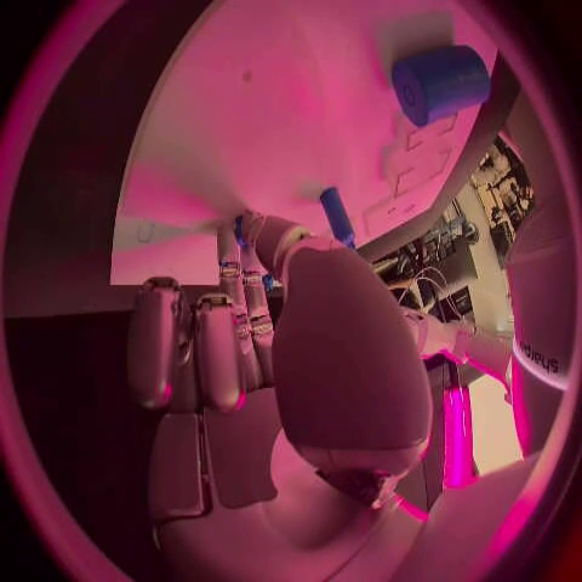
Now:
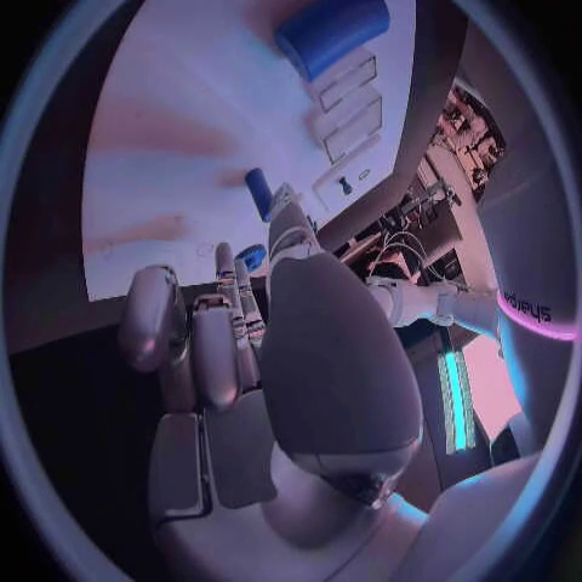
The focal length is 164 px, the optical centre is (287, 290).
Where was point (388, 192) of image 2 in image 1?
[420, 224]
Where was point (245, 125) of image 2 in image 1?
[336, 141]
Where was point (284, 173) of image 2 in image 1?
[348, 196]
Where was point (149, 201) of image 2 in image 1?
[214, 190]
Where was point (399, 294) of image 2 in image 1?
[424, 328]
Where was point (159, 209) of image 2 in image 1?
[221, 201]
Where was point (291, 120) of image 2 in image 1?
[374, 149]
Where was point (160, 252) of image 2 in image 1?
[206, 248]
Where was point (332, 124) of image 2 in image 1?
[408, 162]
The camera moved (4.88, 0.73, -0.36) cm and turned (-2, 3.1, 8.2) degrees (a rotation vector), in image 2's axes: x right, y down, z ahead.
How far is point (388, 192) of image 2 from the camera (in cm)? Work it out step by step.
Same point in image 1: (420, 224)
Lens distortion: too large to triangulate
Estimated depth ≈ 39.3 cm
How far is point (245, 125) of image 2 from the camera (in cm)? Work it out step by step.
Same point in image 1: (336, 141)
Lens distortion: too large to triangulate
Estimated depth ≈ 9.8 cm
